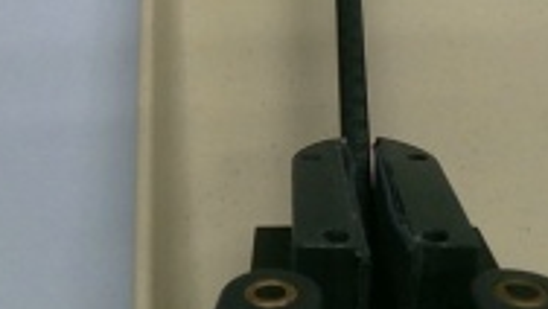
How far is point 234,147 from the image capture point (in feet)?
0.431

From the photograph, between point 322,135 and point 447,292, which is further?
point 322,135

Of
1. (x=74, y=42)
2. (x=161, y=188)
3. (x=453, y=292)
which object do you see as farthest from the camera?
(x=74, y=42)

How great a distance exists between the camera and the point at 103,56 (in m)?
0.146

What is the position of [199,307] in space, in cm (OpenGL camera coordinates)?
(-1.3, -2.7, -11.3)

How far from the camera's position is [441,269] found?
0.245 ft

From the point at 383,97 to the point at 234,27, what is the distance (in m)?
0.039

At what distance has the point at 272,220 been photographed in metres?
0.123

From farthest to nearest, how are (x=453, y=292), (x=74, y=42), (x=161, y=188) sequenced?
1. (x=74, y=42)
2. (x=161, y=188)
3. (x=453, y=292)

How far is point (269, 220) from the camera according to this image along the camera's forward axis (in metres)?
0.123

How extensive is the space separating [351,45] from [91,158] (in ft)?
0.188

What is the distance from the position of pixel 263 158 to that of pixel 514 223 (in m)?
0.052

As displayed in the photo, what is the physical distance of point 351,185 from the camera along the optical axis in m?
0.090

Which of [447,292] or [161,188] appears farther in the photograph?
[161,188]

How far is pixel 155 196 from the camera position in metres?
0.121

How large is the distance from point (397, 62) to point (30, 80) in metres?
0.083

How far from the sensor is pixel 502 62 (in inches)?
5.81

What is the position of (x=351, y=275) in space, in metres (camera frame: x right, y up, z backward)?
(0.009, -0.015, -0.076)

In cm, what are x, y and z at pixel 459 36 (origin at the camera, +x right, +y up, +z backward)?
(4.5, 2.8, -15.1)

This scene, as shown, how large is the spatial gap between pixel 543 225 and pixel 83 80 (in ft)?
0.336

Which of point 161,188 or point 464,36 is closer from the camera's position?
point 161,188

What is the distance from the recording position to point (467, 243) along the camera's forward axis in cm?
7.5

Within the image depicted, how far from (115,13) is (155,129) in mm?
41
